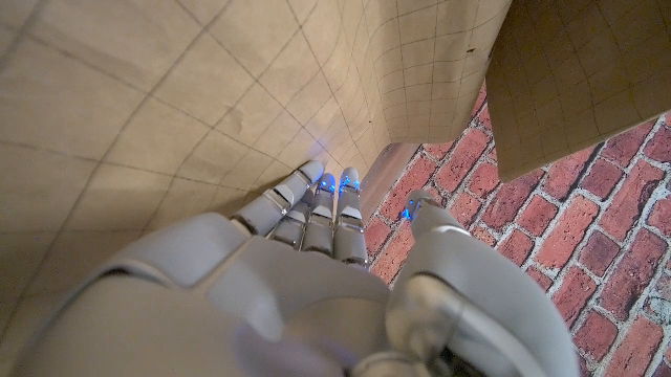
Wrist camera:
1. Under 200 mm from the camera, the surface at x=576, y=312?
No
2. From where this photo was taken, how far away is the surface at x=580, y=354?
463 mm
